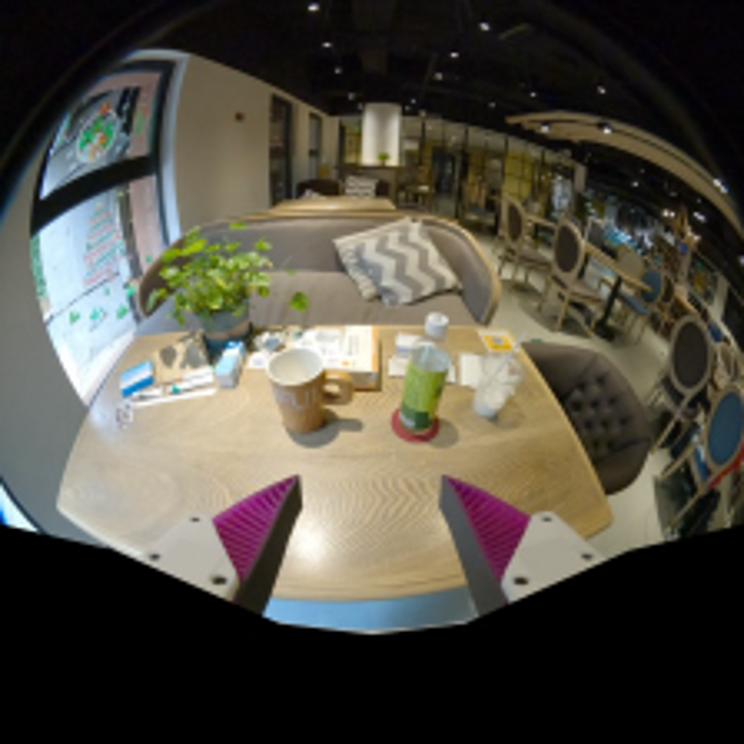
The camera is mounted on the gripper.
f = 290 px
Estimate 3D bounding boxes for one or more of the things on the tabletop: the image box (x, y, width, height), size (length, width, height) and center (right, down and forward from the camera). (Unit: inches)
1. brown mug: [266, 349, 89, 86]; [5.1, 3.5, 4.9]; [-4.1, 1.4, 18.7] in

